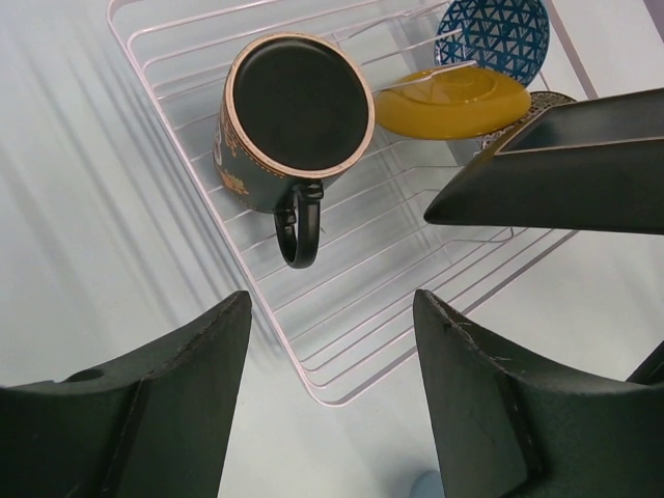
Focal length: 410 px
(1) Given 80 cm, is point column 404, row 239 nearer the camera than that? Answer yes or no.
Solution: Yes.
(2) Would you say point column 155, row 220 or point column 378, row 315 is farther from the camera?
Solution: Point column 378, row 315 lies farther out.
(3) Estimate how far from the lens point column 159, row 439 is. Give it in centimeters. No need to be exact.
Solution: Roughly 7 cm from the viewpoint.
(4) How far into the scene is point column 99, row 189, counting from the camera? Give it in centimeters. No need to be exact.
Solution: 32 cm, roughly.
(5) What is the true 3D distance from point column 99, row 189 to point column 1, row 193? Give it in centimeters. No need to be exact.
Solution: 6 cm or so.
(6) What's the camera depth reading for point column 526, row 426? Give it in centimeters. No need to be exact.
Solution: 6 cm from the camera.
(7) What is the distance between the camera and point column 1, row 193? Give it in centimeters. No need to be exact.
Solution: 30 cm or so.
